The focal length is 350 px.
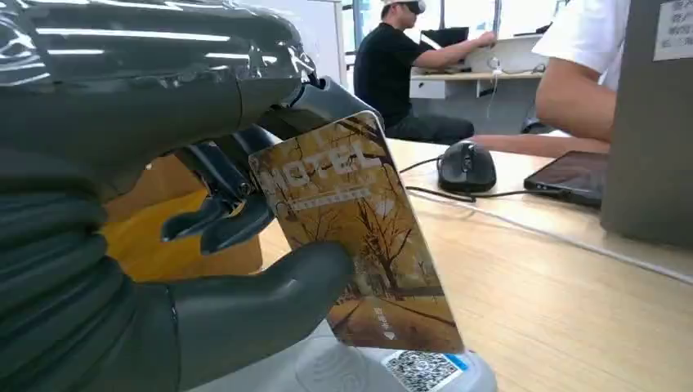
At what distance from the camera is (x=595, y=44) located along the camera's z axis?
0.55 m

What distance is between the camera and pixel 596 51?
0.56 m

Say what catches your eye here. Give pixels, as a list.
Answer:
- grey card reader (409,374)
- brown card (359,245)
